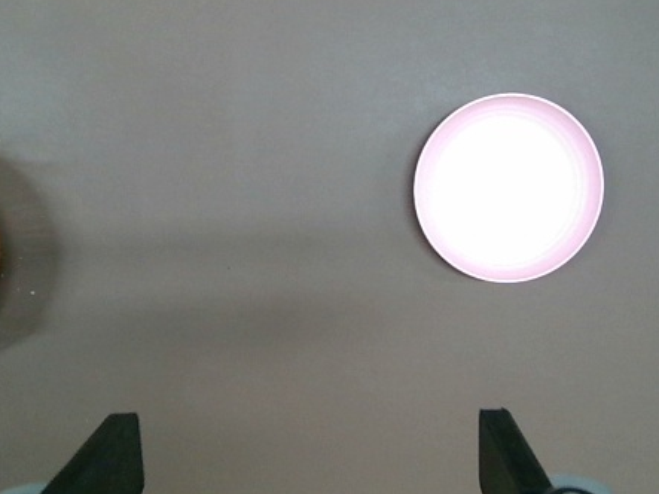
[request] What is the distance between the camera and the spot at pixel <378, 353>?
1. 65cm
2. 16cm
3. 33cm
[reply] 1
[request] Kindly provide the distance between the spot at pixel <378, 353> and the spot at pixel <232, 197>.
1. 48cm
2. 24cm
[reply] 2
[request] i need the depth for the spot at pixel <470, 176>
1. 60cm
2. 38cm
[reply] 1
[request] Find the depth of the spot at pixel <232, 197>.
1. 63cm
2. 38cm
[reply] 1
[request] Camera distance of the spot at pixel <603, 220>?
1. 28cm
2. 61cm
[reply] 2
